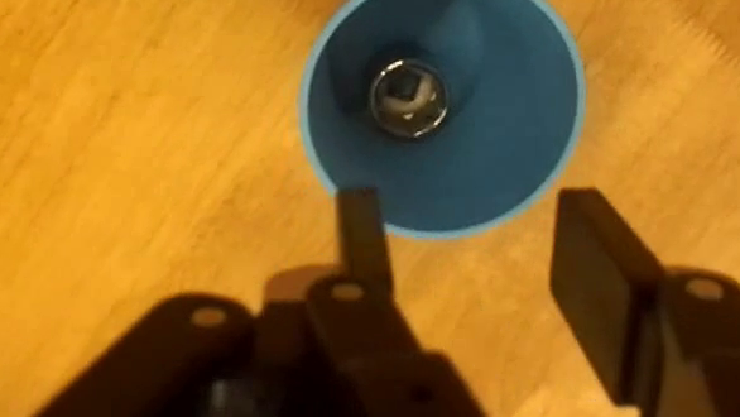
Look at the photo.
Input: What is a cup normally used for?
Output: Holding drinks.
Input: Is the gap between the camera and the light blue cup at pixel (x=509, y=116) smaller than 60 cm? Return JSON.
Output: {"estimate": true}
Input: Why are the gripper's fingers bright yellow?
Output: They aren't yellow; they're black.
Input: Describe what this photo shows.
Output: A blue cup on a wood-grain surface is seen from above, with a small, shiny, round object inside it. The dark fingers of a gripper reach in from the bottom of the view, open on either side near the cup's rim.
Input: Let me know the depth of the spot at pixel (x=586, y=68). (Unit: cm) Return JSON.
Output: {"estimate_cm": 33.7}
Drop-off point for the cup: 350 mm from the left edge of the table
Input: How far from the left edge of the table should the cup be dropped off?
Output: The cup should be dropped off 350 mm from the left edge of the table.
